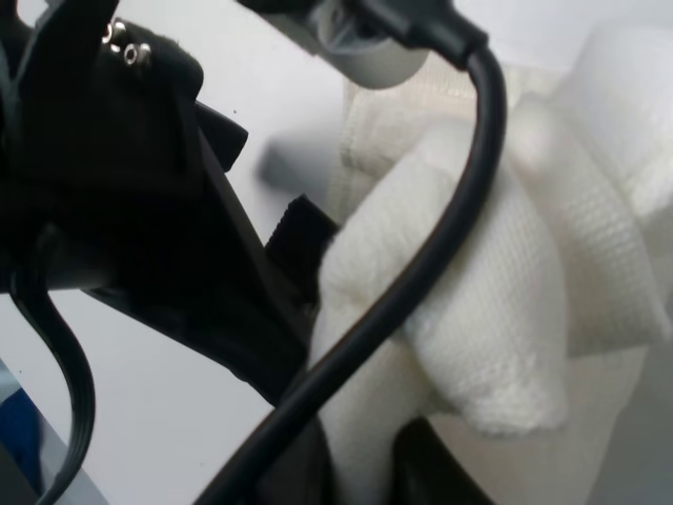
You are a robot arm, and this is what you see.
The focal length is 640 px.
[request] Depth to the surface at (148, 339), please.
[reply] 12.8in
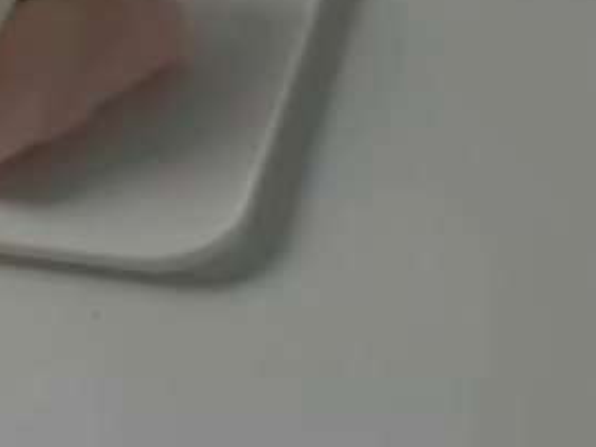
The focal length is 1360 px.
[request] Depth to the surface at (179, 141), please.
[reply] 23.0in
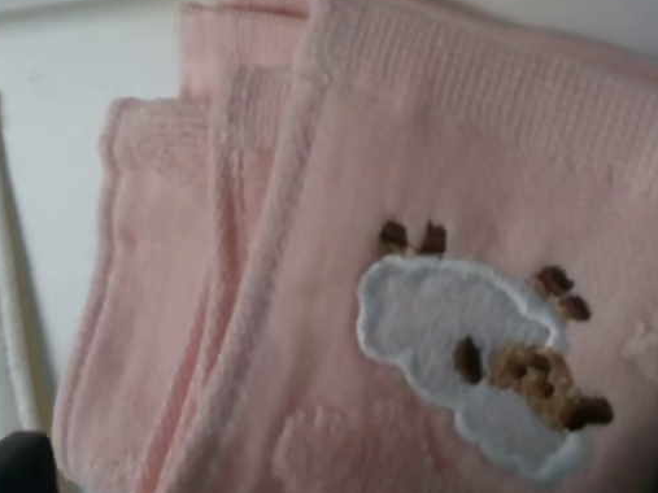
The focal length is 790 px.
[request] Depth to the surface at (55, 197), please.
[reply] 8.3in
